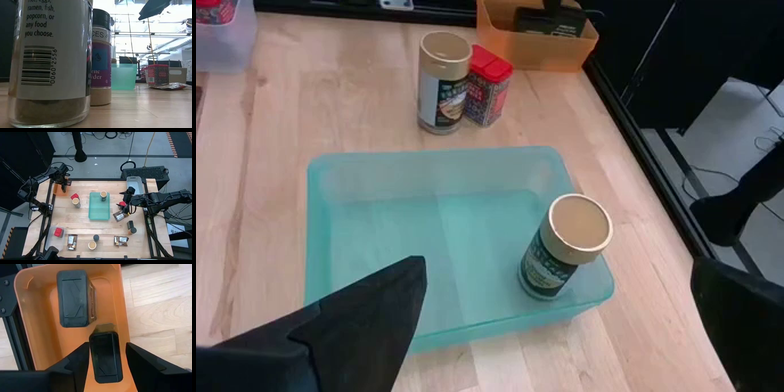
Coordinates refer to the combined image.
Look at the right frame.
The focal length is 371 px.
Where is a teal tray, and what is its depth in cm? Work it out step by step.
Pixel: (363, 181)
Edges: (454, 149), (461, 341)
Apparent size = √((461 - 454)² + (341 - 149)²) = 192 px
Physical size ≈ 18.8 cm
Depth = focal length · physical size / apparent size = 371 · 18.8 / 192 = 36.3 cm
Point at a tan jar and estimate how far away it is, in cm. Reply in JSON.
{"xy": [564, 246], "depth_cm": 29.9}
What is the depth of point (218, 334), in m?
0.294
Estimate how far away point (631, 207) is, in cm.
49.3
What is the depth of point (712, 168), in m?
1.965
